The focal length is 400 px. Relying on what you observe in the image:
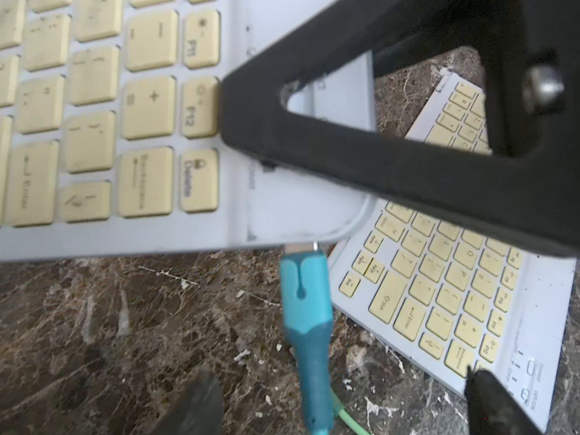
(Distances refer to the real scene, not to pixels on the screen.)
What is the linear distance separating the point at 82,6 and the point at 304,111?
0.235 ft

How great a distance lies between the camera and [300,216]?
85 millimetres

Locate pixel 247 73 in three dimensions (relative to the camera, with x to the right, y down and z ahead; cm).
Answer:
(-0.9, -3.0, 8.6)

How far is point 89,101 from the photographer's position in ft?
0.35

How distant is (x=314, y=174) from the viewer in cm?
8.1

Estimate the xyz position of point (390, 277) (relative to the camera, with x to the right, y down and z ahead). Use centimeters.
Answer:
(6.5, 3.5, 25.1)

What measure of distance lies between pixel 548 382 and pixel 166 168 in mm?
249

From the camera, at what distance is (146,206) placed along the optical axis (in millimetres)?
98

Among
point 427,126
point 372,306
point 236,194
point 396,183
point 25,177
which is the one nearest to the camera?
point 396,183

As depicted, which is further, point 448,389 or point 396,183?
point 448,389

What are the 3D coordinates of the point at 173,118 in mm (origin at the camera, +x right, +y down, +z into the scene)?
(-28, -23, 99)

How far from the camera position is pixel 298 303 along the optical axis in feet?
0.28

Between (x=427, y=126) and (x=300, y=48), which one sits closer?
(x=300, y=48)

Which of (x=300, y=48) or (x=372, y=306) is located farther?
(x=372, y=306)

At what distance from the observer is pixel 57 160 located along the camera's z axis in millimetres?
109

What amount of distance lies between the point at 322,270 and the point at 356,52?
0.04 metres

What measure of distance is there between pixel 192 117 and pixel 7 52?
6.6 cm

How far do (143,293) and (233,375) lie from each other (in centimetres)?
6.7

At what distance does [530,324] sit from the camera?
246 millimetres

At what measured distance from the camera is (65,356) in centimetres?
22.4

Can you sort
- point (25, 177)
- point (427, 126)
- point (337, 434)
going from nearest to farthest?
point (25, 177) → point (337, 434) → point (427, 126)

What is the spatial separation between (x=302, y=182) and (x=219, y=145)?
22 millimetres

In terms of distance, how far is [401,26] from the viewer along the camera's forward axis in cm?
7.6
